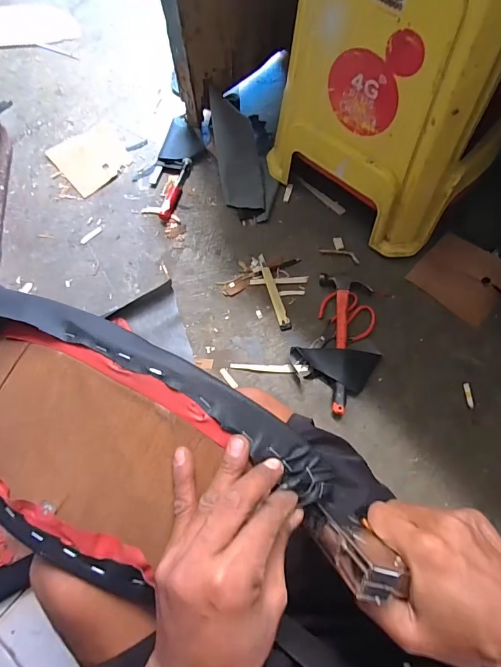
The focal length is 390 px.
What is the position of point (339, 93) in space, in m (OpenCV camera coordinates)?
(0.134, -0.362, 0.580)

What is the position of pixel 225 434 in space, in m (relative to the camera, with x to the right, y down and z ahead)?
(-0.019, 0.077, 0.291)

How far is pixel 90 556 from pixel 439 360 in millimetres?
621

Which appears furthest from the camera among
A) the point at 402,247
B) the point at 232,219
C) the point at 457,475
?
the point at 232,219

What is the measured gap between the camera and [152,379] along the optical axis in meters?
0.30

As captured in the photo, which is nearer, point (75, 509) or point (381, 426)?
point (75, 509)

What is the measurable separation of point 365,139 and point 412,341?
354 millimetres

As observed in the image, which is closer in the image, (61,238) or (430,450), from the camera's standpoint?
(430,450)

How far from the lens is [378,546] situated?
0.947 ft

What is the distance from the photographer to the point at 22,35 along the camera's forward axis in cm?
98.1

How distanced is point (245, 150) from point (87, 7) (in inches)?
25.64

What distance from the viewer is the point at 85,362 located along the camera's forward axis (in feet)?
1.02

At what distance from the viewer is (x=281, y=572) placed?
0.26m

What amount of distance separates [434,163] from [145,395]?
0.53 meters

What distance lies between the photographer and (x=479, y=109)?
19.77 inches

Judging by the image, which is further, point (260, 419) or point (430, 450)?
point (430, 450)

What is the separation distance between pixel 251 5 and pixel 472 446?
0.90 metres

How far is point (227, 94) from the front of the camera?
0.89m

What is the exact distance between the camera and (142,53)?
0.96 meters

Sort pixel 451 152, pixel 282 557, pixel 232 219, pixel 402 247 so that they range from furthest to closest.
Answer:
1. pixel 232 219
2. pixel 402 247
3. pixel 451 152
4. pixel 282 557

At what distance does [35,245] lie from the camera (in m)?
0.81

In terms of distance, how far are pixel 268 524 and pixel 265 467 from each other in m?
0.04

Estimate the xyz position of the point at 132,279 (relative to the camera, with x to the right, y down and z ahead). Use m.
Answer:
(-0.241, -0.110, 0.785)
